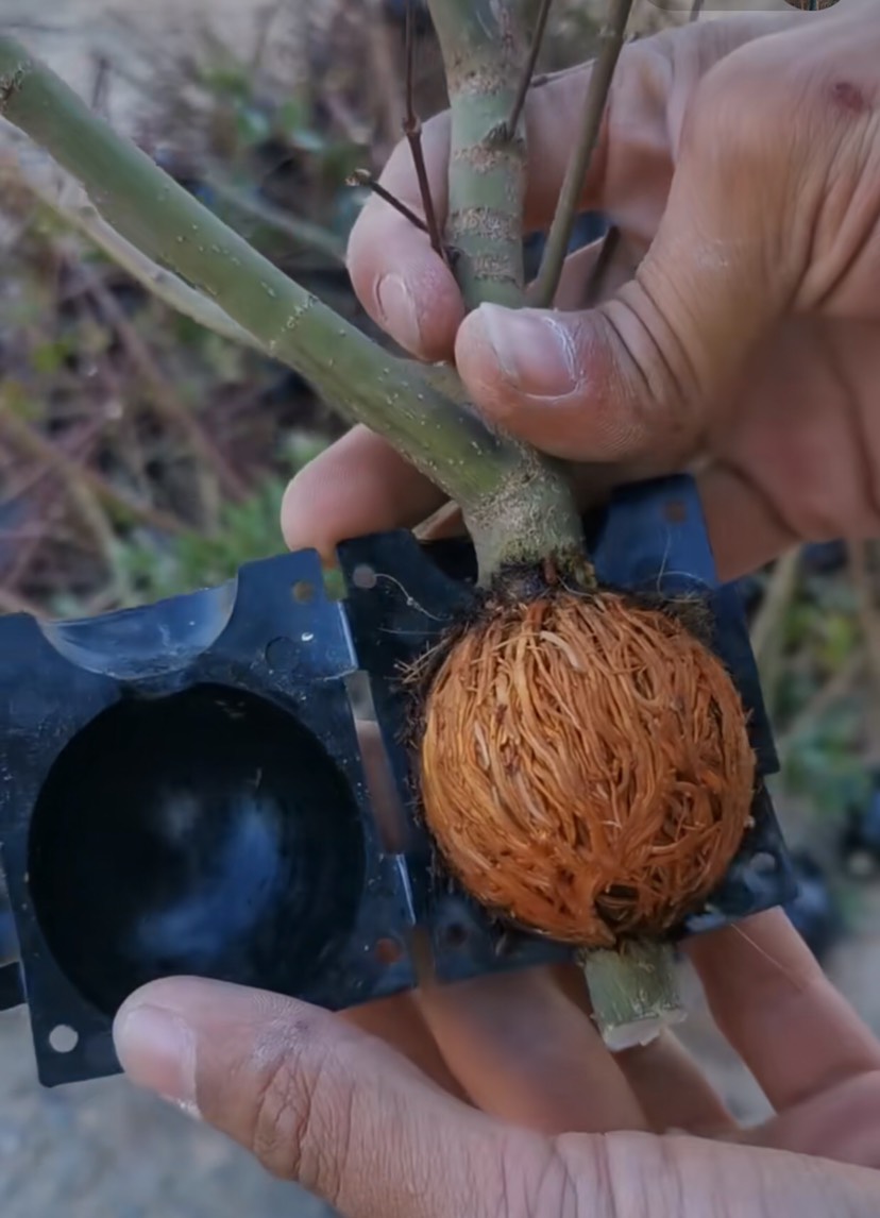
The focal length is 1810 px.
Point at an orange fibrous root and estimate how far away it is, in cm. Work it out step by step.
Pixel: (585, 765)
Opposite edges: (504, 599), (664, 931)
Size in the image = √((664 − 504)² + (931 − 599)²) = 369 px
Real size ≈ 5.0 cm
Distance from the camera = focal length × real size ÷ size in the image = 1810 × 5.0 ÷ 369 = 24.5 cm
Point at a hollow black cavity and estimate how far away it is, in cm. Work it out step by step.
Pixel: (195, 847)
Opposite edges: (32, 874), (358, 819)
Size in the image = √((358 − 32)² + (874 − 819)²) = 331 px
Real size ≈ 4.8 cm
Distance from the camera = focal length × real size ÷ size in the image = 1810 × 4.8 ÷ 331 = 26.2 cm
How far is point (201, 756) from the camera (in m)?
0.267
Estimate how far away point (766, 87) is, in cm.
24.9
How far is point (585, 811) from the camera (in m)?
0.239
